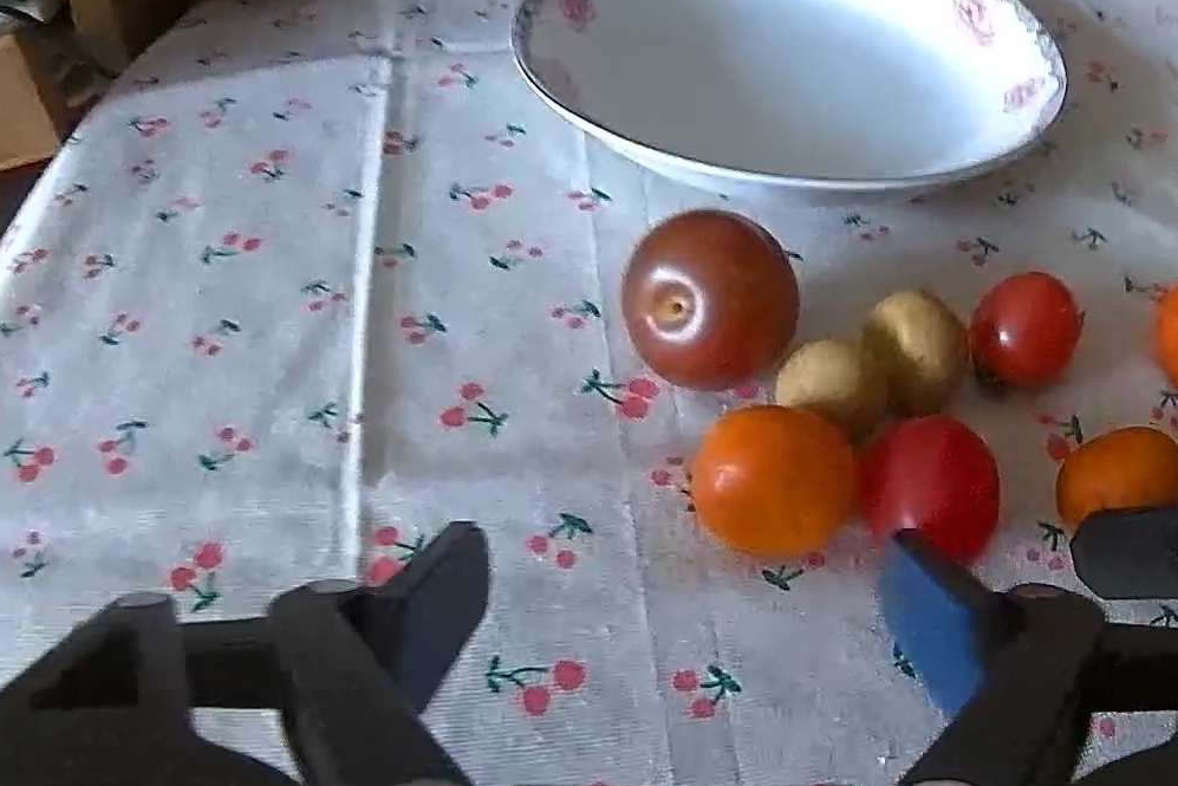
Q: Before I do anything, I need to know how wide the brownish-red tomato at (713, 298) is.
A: 4.0 centimetres
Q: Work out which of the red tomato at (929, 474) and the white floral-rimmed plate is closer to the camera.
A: the red tomato
